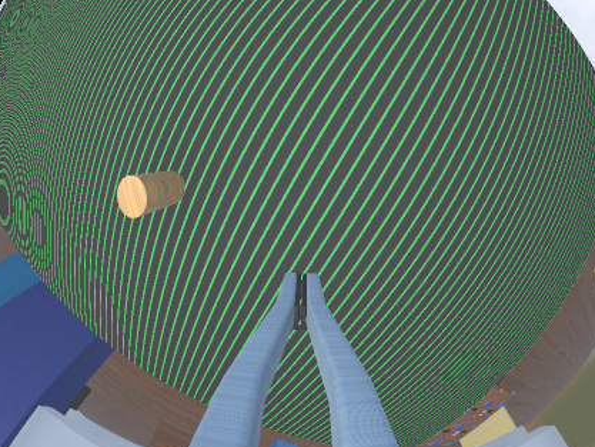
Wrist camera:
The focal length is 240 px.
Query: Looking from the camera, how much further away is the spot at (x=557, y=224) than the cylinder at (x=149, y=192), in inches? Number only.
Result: 1.1
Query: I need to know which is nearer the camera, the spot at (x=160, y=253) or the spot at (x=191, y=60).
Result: spot at (x=191, y=60)
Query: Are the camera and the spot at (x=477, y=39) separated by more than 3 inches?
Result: yes
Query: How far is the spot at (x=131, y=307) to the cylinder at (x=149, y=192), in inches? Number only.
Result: 6.3
